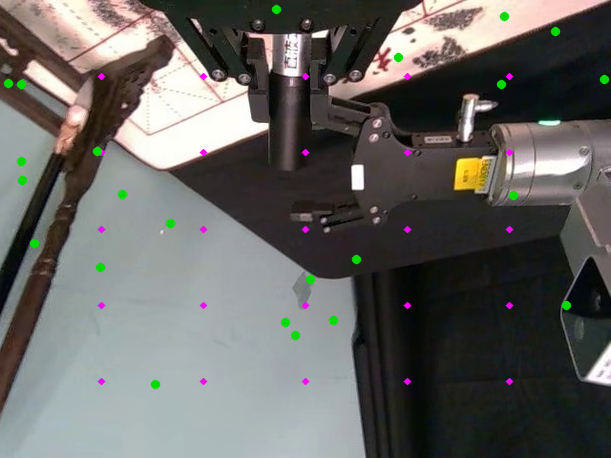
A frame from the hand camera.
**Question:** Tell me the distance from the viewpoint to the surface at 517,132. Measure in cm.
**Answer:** 24 centimetres

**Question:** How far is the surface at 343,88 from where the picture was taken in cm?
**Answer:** 35 centimetres

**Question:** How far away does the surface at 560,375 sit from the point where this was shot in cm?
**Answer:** 73 centimetres

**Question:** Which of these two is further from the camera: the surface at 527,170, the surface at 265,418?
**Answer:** the surface at 265,418

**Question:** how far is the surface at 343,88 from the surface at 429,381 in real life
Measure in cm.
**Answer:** 75 centimetres

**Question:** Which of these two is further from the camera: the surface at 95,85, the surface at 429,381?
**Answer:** the surface at 429,381

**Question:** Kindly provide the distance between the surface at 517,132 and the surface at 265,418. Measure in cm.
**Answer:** 49 centimetres

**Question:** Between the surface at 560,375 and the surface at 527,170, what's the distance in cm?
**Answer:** 70 centimetres

